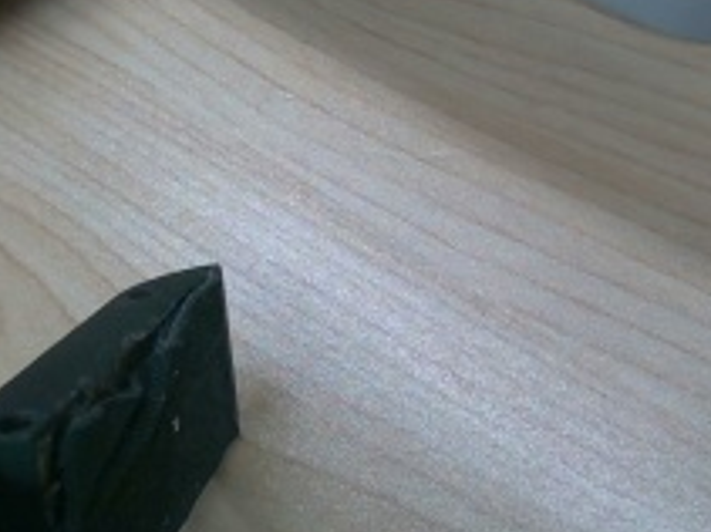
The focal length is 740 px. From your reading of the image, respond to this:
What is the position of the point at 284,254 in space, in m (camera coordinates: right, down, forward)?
(-0.010, -0.002, 0.115)

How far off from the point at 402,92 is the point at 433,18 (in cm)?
1.8

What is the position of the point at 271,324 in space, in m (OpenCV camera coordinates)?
(-0.011, 0.008, 0.110)

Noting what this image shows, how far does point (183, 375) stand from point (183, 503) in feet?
0.044

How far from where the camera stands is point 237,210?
12.0 cm

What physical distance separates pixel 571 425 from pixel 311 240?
0.156 feet

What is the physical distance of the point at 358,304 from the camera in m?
0.109

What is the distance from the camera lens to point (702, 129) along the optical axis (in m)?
0.113

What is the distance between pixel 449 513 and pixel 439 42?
80mm

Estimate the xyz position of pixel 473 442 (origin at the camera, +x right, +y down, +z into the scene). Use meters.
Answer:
(0.016, 0.024, 0.097)

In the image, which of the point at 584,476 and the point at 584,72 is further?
the point at 584,72

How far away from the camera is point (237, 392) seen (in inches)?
4.18

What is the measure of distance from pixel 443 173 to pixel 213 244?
0.037 metres

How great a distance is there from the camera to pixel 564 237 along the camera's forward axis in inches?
4.26

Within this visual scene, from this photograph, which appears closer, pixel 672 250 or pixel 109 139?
pixel 672 250

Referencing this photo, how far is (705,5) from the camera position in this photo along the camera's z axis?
0.377 ft

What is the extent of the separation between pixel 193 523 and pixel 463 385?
0.127 ft

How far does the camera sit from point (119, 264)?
0.119m

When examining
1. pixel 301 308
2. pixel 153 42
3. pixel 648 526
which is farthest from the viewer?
pixel 153 42

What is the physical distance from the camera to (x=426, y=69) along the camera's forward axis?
12.7 centimetres

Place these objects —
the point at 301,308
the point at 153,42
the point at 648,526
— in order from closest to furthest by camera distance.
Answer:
1. the point at 648,526
2. the point at 301,308
3. the point at 153,42

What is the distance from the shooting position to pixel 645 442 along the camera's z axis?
0.304 feet
